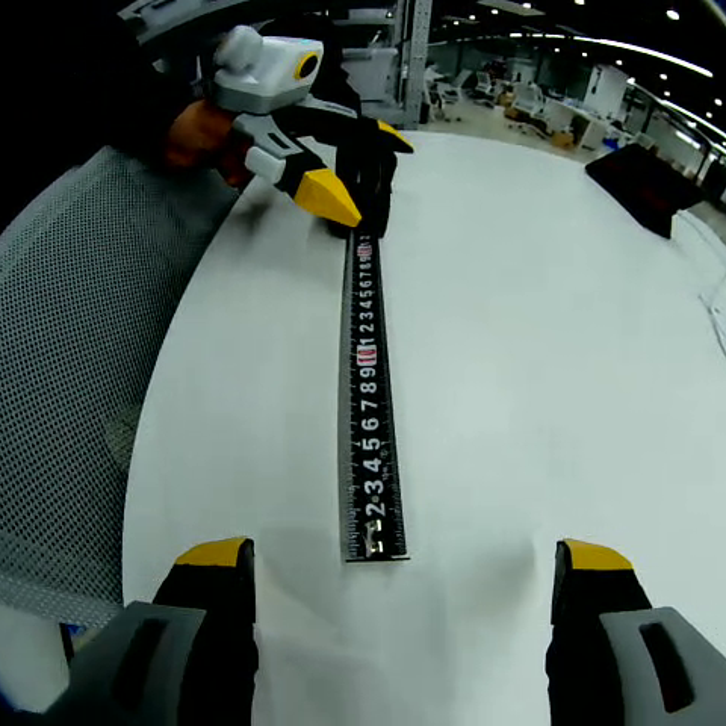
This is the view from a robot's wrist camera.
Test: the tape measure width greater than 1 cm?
yes
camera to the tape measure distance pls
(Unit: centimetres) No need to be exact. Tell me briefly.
In camera coordinates, the tape measure has a depth of 14 cm.
